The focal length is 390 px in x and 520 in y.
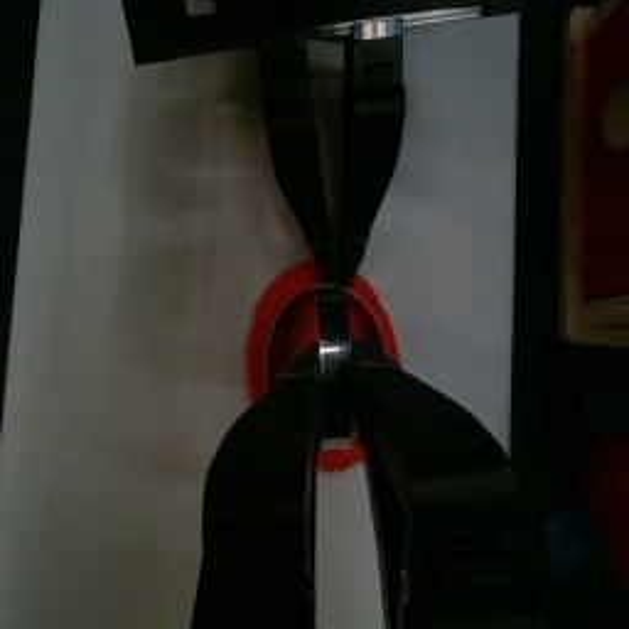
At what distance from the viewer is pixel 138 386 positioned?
20.4 cm

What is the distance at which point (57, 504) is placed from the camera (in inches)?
7.76

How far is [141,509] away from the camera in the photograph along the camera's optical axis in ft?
0.654

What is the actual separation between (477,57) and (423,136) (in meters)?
0.051

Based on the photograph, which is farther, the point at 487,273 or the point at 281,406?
the point at 487,273

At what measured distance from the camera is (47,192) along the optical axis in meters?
0.208

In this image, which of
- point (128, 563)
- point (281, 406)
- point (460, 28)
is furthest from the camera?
point (460, 28)

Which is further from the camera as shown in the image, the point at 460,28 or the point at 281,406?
the point at 460,28

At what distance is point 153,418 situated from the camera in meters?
0.203

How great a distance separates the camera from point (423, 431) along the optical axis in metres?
0.082

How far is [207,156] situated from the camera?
214mm

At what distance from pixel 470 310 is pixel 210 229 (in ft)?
0.491

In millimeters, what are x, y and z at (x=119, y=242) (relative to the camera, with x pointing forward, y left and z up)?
(208, 105, 30)

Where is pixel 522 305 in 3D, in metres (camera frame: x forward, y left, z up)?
(0.220, -0.121, 0.004)

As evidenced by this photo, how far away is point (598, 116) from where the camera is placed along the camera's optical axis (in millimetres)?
213

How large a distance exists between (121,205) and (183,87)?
0.199ft

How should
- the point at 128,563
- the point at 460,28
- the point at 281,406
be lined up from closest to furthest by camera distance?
the point at 281,406, the point at 128,563, the point at 460,28

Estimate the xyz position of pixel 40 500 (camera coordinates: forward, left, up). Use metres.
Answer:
(0.197, 0.140, -0.071)

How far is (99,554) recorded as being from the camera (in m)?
0.197

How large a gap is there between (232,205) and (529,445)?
0.195m

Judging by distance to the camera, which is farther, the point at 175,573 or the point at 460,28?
the point at 460,28

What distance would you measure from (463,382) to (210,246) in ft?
0.495

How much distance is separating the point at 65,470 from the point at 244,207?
140 millimetres
